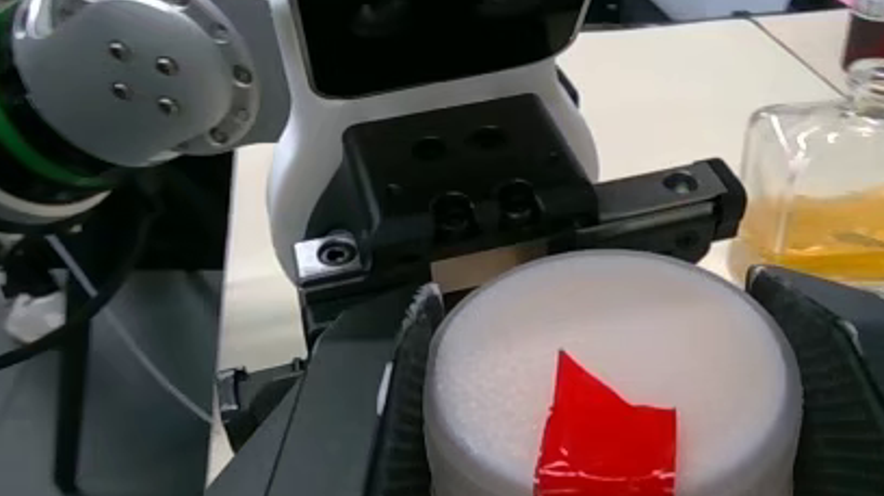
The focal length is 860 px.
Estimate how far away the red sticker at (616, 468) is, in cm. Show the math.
Real span ≈ 1.1 cm
Opposite edges: (539, 463), (677, 473)
Apparent span = √((677 − 539)² + (473 − 463)²) = 138 px
Depth = focal length × real span / apparent span = 860 × 1.1 / 138 = 6.9 cm
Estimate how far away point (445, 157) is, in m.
0.126
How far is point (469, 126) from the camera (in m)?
0.130
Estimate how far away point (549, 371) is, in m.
0.083
